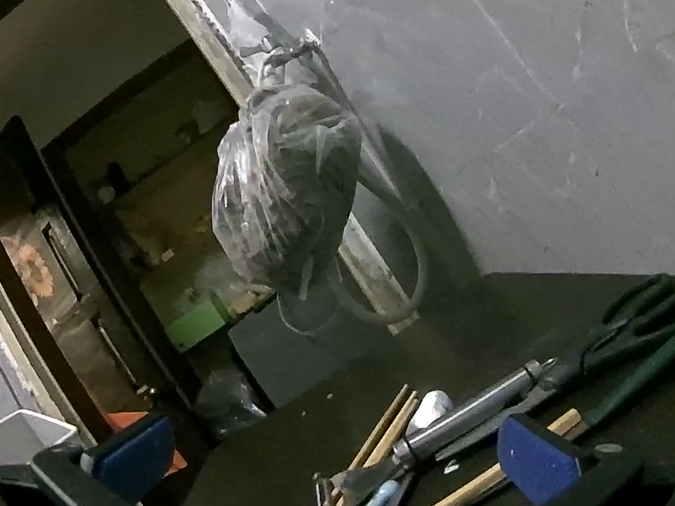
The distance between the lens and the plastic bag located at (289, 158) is 65 cm.
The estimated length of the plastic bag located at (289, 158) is 29 cm.
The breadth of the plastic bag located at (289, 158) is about 21 cm.
